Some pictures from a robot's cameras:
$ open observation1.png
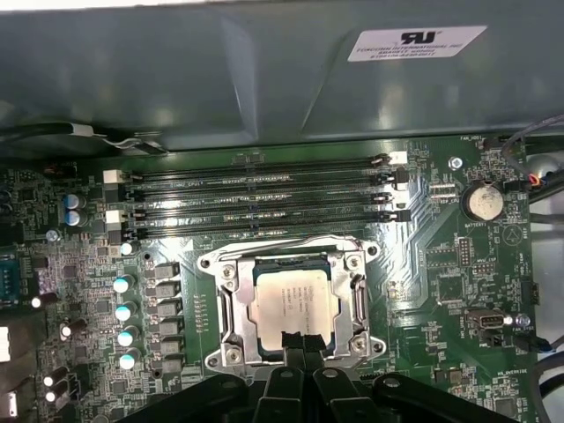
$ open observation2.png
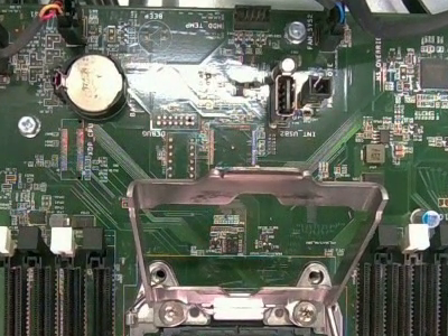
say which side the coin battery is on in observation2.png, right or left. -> left
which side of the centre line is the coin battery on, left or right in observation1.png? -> right
